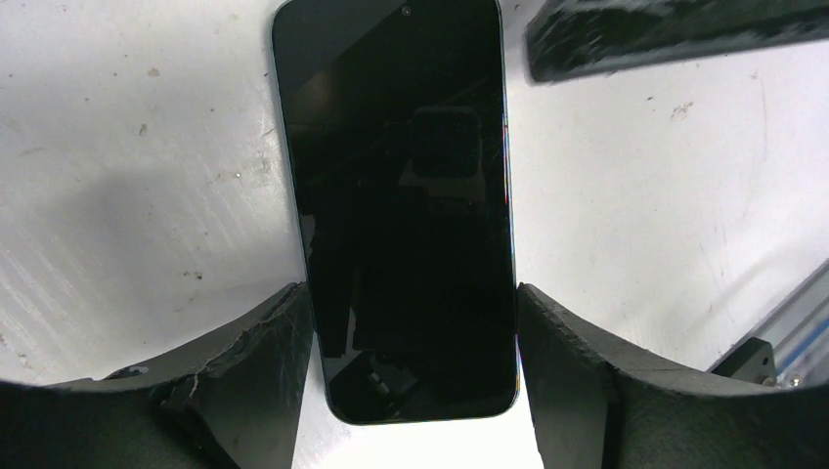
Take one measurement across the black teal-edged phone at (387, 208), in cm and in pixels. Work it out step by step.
Actual size ≈ 7.8 cm
Opposite edges: (297, 214), (509, 202)
Size in the image = √((509 − 297)² + (214 − 202)²) = 212 px
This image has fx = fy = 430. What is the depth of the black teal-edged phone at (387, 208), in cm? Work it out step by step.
Depth = focal length × actual size / size in the image = 430 × 7.8 / 212 = 15.8 cm
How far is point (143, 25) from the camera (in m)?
0.119
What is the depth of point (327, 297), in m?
0.155
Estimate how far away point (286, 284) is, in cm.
15.1
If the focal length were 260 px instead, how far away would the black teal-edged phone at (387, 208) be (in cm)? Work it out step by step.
Depth = focal length × actual size / size in the image = 260 × 7.8 / 212 = 9.6 cm
